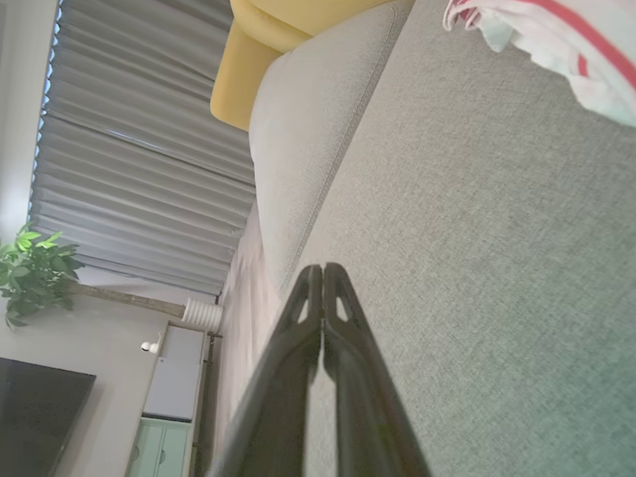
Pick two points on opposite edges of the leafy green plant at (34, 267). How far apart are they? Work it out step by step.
True size ≈ 76.8 cm
Endpoints: (22, 326), (42, 235)
Apparent size = sqrt((42 - 22)^2 + (326 - 235)^2) = 93 px
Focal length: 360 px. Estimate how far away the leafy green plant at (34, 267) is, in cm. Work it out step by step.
Distance from the camera = focal length * true size / apparent size = 360 * 76.8 / 93 = 297.3 cm
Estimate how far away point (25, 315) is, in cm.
291.6
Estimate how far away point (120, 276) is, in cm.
395.9
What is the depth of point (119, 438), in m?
2.360
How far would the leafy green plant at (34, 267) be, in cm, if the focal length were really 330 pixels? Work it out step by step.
Distance from the camera = focal length * true size / apparent size = 330 * 76.8 / 93 = 272.5 cm
